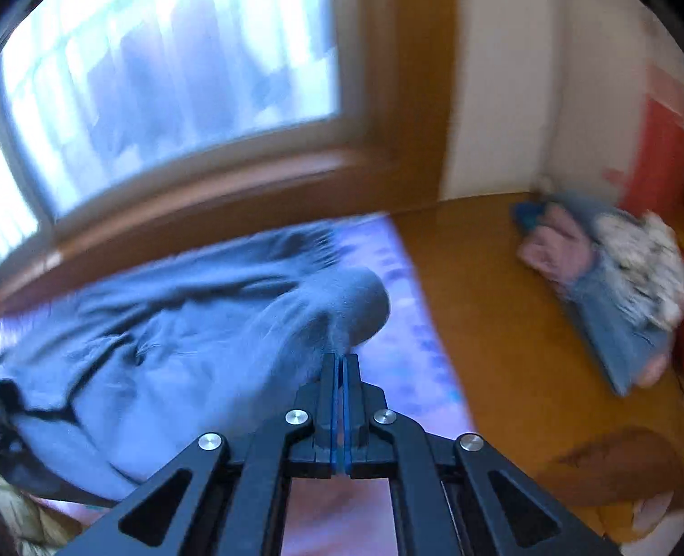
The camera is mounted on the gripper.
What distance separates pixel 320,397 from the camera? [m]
0.087 m

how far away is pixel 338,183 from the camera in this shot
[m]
0.405 m

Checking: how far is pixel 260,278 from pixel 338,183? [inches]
7.3 in

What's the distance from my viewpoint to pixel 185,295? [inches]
13.2 in

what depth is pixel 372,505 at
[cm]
17.7 cm

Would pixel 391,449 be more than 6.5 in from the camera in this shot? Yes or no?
no

